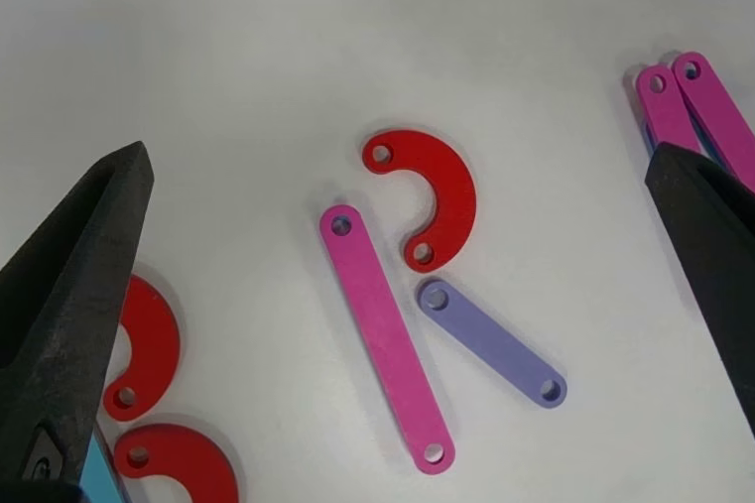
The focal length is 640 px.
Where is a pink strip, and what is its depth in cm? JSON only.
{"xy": [354, 259], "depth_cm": 29.2}
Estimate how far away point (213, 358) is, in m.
0.294
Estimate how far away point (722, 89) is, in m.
0.319
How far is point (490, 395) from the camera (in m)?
0.309
